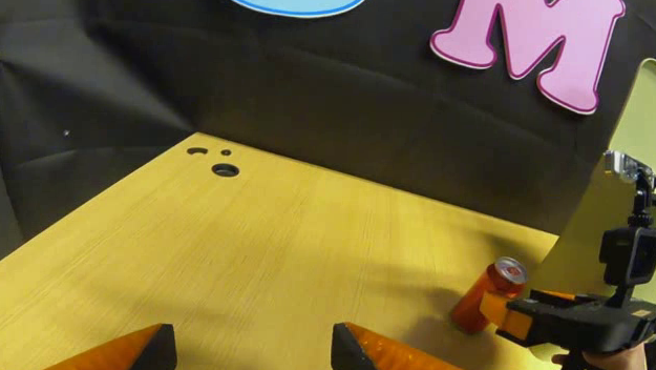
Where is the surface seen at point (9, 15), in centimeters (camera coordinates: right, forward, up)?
(-56.6, 33.5, 36.8)

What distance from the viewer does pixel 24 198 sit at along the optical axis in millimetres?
508

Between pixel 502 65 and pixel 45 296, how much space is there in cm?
75.9

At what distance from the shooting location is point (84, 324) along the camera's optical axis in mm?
254

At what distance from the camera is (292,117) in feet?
2.195

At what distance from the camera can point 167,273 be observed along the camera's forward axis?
367 millimetres

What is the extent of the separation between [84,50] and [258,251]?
0.575m

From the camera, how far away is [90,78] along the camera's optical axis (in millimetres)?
548

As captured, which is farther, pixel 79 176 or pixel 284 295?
pixel 79 176

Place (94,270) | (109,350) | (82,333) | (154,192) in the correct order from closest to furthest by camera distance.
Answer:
(109,350)
(82,333)
(94,270)
(154,192)

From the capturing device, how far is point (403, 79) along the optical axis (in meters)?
0.560

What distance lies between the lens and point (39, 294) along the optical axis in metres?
0.255

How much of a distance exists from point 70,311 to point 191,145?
1.698ft

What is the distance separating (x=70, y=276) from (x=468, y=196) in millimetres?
740

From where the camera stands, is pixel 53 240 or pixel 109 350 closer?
pixel 109 350

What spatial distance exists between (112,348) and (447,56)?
0.597m

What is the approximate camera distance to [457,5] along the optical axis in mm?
461

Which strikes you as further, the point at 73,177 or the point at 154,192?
the point at 73,177

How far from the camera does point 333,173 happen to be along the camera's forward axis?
74.7cm

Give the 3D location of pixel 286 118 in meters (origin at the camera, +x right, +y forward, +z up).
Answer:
(-0.083, 0.674, 0.153)

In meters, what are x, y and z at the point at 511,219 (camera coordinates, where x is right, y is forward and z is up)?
(0.439, 0.716, -0.090)

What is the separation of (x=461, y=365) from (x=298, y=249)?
0.299 metres

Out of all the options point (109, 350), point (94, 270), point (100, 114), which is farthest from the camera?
point (100, 114)
